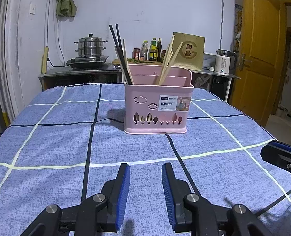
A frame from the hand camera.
### What distance is the table near 51,152 from the camera at? Tell me briefly.
The distance between the lens and the table near 51,152 is 0.26 m.

### Estimate the camera's range to point 139,176. Tell me briefly.
From the lens, point 139,176 is about 0.23 m away.

### Depth check: which is nearer the camera, point 245,79 or point 81,191? Tell me briefly.
Point 245,79 and point 81,191 differ in depth, and the closer of them is point 81,191.

### how far is it the table near 51,152 to point 194,66
Tell me briefly.
The direct distance between the table near 51,152 and point 194,66 works out to 1.30 m.

### Please report the distance between the lens and point 66,44. Tell me briefly.
The distance from the camera to point 66,44 is 1.47 m.

### Is the camera more than 0.7 m away from point 204,68? Write 1 for yes and 0 for no.
1

### camera to point 91,81 distance pls
Tell me briefly.
Point 91,81 sits 1.31 m from the camera.

### Can you estimate how far point 139,176 is from point 204,68? Tell me briefly.
Point 139,176 lies at a distance from point 204,68 of about 1.51 m.

